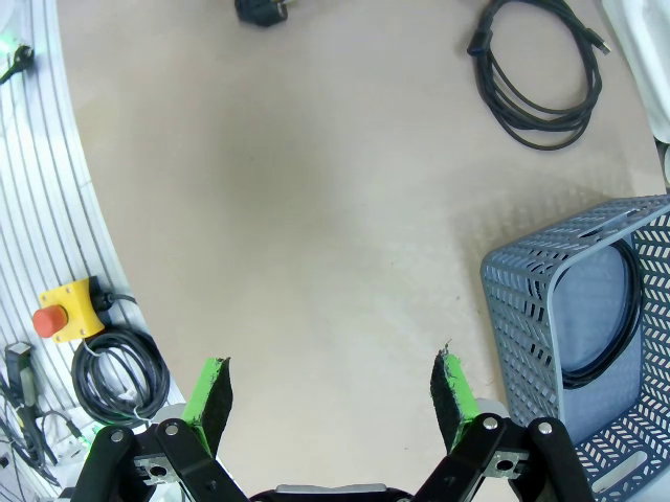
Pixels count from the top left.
Give the depth of the basket at 545,304 relative to the camera.
[A] 432 millimeters [B] 298 millimeters [C] 206 millimeters [D] 142 millimeters
Answer: [C] 206 millimeters
Farther one, the coiled lead at 117,374 or the yellow emergency-stop box at 62,309?
[A] the yellow emergency-stop box [B] the coiled lead
Answer: [B] the coiled lead
How do the surface at 58,396 and the surface at 465,315 compare, which is closer to the camera?
[A] the surface at 58,396 [B] the surface at 465,315
Answer: [B] the surface at 465,315
Determine whether the surface at 422,352 is located at a distance greater than 200 millimeters from the camera.
[A] Yes [B] No
Answer: [A] Yes
Depth to the surface at 506,233, please.
[A] 325 millimeters [B] 96 millimeters [C] 177 millimeters [D] 599 millimeters
Answer: [A] 325 millimeters
What's the 3D distance the yellow emergency-stop box at 62,309 to the basket at 545,304?
[A] 1008 millimeters [B] 511 millimeters
Answer: [B] 511 millimeters
